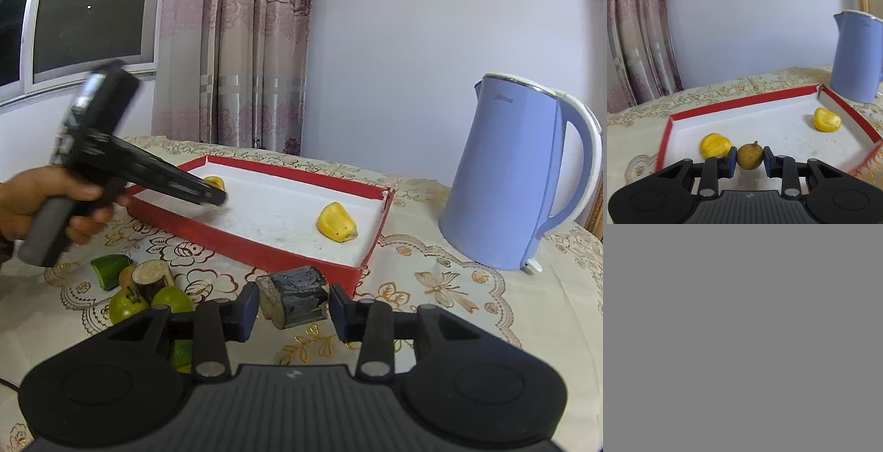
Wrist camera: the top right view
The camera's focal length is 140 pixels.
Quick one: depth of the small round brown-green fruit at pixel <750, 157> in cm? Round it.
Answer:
13
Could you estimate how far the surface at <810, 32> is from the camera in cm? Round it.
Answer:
75
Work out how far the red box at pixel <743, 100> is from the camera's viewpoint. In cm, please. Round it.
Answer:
26
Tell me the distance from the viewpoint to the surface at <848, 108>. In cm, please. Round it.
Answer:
21
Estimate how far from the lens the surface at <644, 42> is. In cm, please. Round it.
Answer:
59
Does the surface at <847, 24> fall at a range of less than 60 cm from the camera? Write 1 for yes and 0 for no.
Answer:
1
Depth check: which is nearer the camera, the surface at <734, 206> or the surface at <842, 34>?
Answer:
surface at <734, 206>
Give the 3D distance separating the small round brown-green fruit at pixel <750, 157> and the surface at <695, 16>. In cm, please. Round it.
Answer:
103
